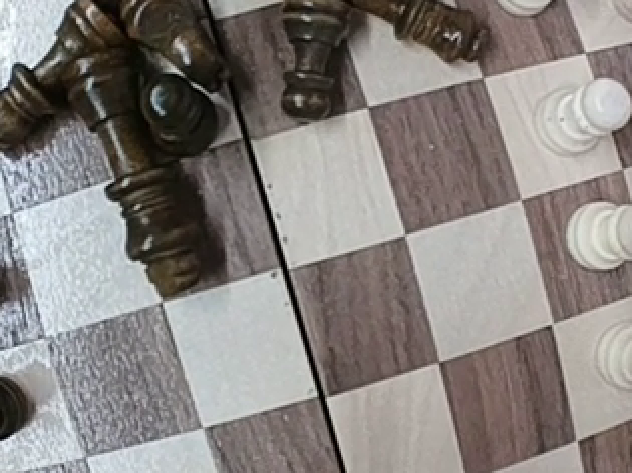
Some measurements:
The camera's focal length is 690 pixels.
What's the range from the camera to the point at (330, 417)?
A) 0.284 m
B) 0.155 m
B) 0.155 m
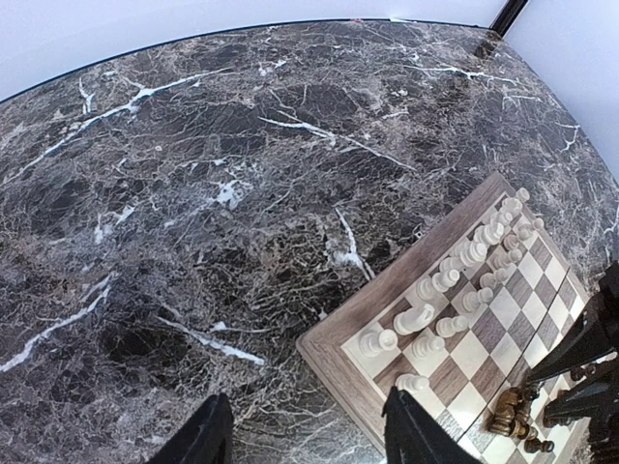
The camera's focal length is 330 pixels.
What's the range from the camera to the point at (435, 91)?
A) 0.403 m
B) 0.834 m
A) 0.403 m
